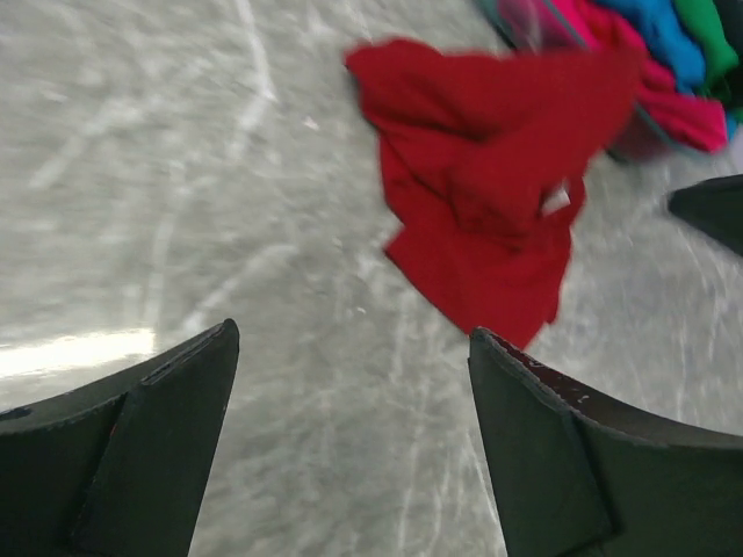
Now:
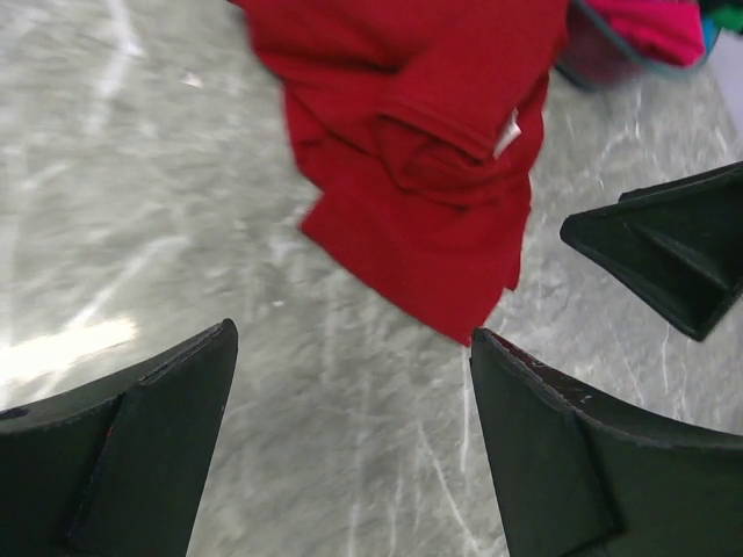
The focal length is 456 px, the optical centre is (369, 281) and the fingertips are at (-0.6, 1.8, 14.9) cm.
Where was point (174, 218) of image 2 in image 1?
[287, 230]
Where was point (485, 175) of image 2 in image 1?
[535, 227]
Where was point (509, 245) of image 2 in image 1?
[550, 285]
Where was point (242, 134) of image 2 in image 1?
[344, 169]
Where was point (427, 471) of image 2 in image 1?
[470, 470]
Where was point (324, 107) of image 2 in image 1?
[412, 156]
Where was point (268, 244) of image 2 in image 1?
[357, 260]
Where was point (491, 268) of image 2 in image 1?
[534, 303]
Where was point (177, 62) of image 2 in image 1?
[300, 107]
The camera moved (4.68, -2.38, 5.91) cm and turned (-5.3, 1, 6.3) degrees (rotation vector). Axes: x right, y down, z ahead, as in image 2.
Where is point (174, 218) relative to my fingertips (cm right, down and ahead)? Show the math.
In image 1: (287, 230)
Lens distortion: small
With the camera's turn undone = (287, 230) rotated by (5.3, -1, -6.3) degrees = (270, 197)
Disparity in x = 270 - 174 = 96 px
Pixels from centre = 270 - 369 = -99 px
Depth = (focal length * move right - pixels from centre * move ahead) / disparity = (456 * 4.68 - (-99) * 5.91) / 96 = (2134.08 - (-585.09)) / 96 = 2719.17 / 96 = 28.3 cm
Right of the camera = (x - centre x) * depth / focal length = (174 - 369) * 28.3 / 456 = -12.1 cm
Down from the camera = (y - centre y) * depth / focal length = (218 - 281) * 28.3 / 456 = -3.9 cm
From the fingertips = (right, down, depth) - fingertips = (-12.1, -3.9, 28.3) - (-0.6, 1.8, 14.9) = (-11.5, -5.7, 13.4) cm
Between the fingers? no
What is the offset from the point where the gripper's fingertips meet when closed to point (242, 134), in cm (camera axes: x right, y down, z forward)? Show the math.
In image 1: (344, 169)
Lens distortion: small
With the camera's turn undone = (344, 169) rotated by (5.3, -1, -6.3) degrees = (320, 127)
Disparity in x = 320 - 242 = 78 px
Pixels from centre = 320 - 369 = -49 px
Depth = (focal length * move right - pixels from centre * move ahead) / disparity = (456 * 4.68 - (-49) * 5.91) / 78 = (2134.08 - (-289.59)) / 78 = 2423.67 / 78 = 31.1 cm
Right of the camera = (x - centre x) * depth / focal length = (242 - 369) * 31.1 / 456 = -8.7 cm
Down from the camera = (y - centre y) * depth / focal length = (134 - 281) * 31.1 / 456 = -10.0 cm
From the fingertips = (right, down, depth) - fingertips = (-8.7, -10.0, 31.1) - (-0.6, 1.8, 14.9) = (-8.1, -11.8, 16.2) cm
Between the fingers? no
